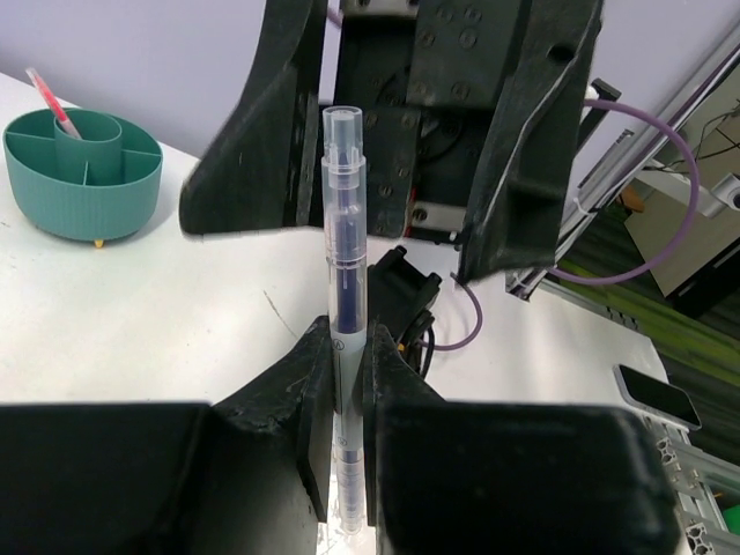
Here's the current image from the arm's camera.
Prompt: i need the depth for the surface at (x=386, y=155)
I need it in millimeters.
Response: 173

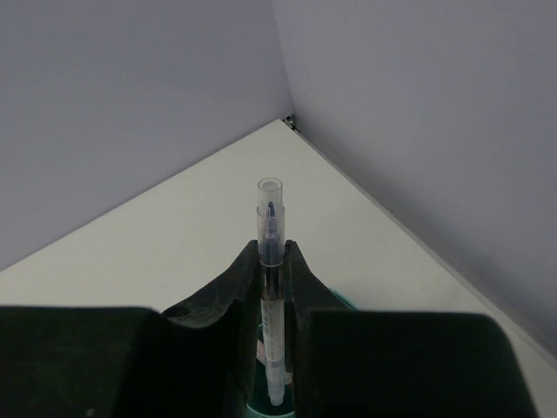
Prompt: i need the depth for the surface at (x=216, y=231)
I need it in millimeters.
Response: 463

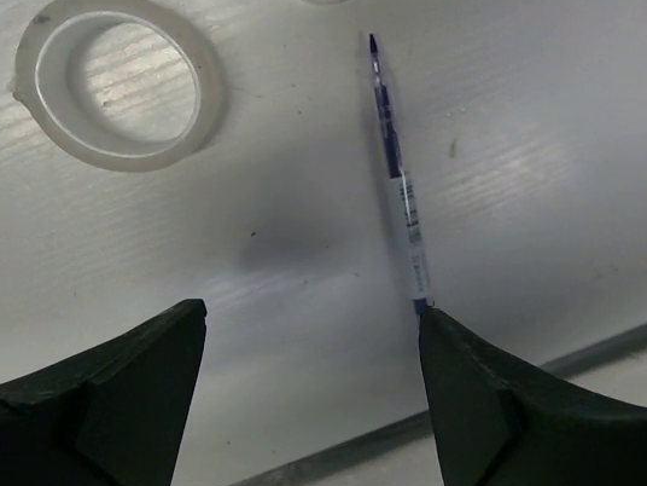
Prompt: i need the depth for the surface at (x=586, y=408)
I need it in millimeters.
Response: 69

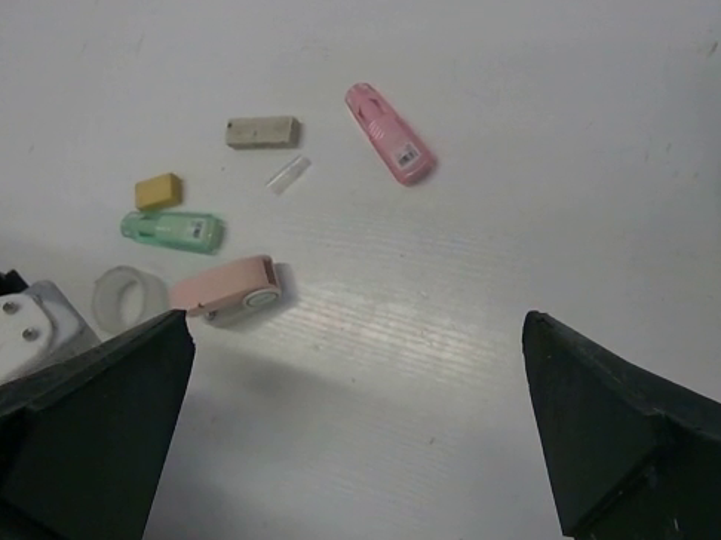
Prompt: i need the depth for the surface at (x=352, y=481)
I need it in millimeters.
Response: 344

